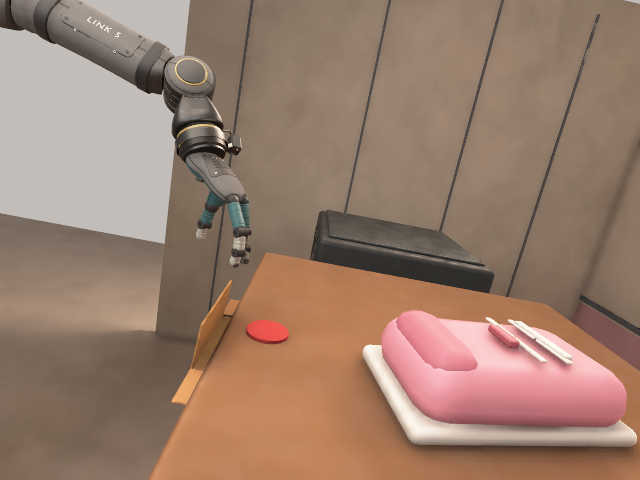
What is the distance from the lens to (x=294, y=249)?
188.1cm

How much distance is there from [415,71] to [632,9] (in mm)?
903

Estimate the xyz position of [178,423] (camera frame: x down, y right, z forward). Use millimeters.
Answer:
(169, -130, 369)

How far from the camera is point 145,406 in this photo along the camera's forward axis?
4.909 feet

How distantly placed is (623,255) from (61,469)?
7.295 ft

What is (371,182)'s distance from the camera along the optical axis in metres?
1.805

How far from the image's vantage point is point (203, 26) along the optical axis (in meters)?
1.657

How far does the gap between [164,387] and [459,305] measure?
129.2 centimetres

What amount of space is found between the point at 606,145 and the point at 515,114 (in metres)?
0.435

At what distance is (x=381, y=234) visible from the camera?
4.709 feet

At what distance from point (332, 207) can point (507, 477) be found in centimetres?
150.4

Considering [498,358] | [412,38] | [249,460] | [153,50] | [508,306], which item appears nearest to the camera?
[249,460]

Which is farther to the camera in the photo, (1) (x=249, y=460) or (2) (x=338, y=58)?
(2) (x=338, y=58)

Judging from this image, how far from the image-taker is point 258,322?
0.577 metres

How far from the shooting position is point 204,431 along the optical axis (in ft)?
1.195

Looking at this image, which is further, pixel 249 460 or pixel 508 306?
pixel 508 306

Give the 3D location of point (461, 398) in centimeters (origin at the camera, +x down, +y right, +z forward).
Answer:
(15.7, 14.1, 39.8)

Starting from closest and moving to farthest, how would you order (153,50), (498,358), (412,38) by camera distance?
(498,358)
(153,50)
(412,38)

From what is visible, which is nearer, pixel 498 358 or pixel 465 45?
pixel 498 358

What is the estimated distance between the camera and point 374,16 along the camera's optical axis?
1645 mm

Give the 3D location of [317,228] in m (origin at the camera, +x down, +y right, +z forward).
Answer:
(-0.044, -0.009, 1.520)

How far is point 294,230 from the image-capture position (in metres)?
1.859

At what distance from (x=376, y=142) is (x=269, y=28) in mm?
648
